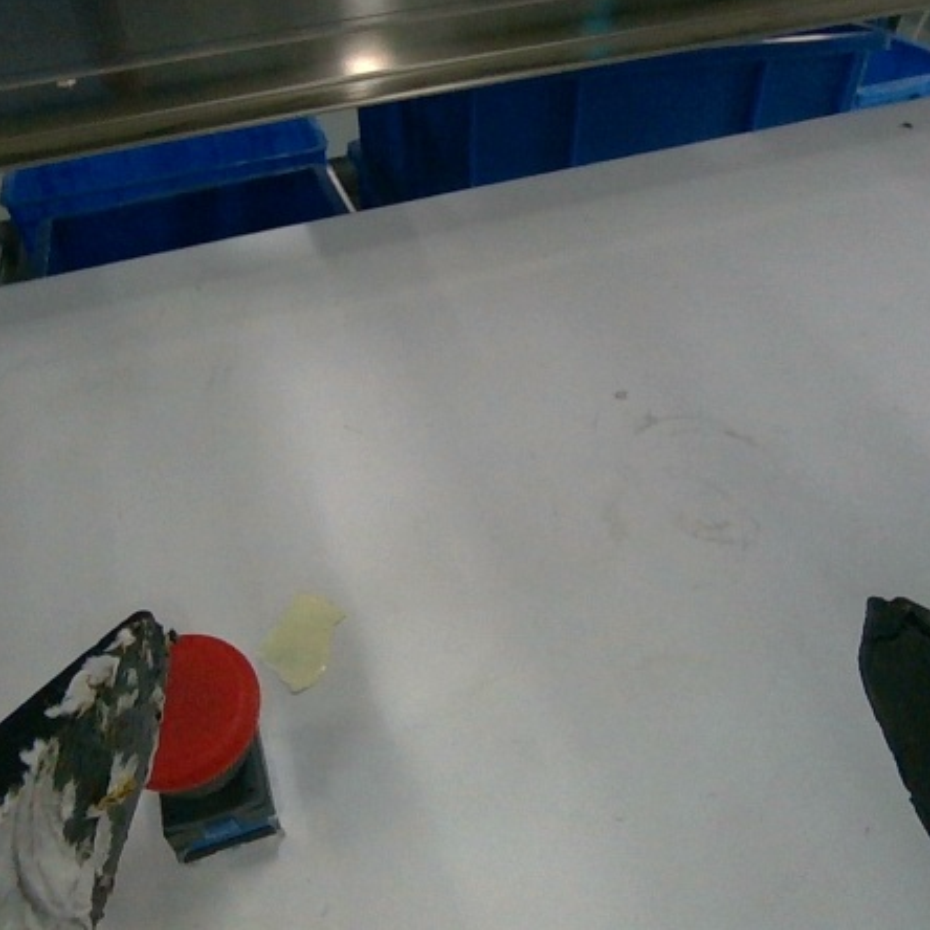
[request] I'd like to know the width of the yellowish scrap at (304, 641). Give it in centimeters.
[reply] I'd say 2.3 cm.
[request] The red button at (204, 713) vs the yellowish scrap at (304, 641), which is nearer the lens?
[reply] The closer one is the red button.
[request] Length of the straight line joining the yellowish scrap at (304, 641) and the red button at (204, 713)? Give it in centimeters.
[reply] 9.2 cm
